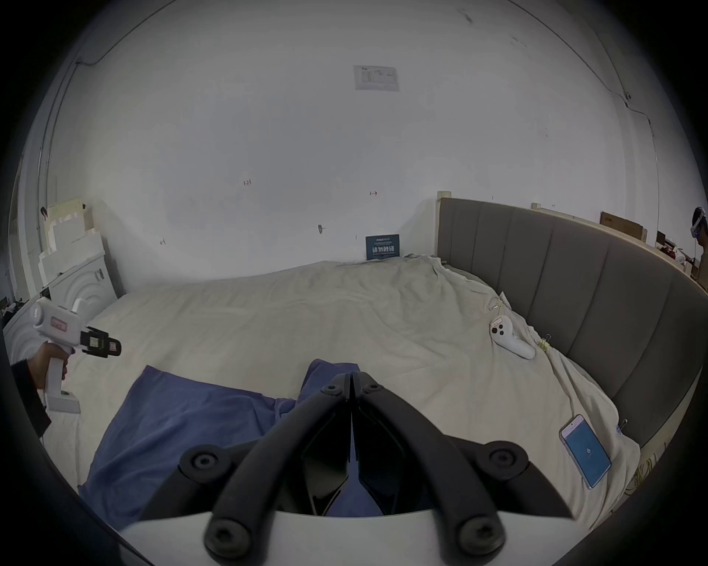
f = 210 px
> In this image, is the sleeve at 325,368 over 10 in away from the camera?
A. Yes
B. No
A.
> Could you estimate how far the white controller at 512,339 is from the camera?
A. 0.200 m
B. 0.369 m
B.
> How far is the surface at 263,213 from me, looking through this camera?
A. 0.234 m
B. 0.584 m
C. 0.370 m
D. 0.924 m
D.
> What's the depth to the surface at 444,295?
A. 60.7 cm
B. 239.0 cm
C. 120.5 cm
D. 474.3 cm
A.
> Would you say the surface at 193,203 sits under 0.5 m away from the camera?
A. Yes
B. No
B.
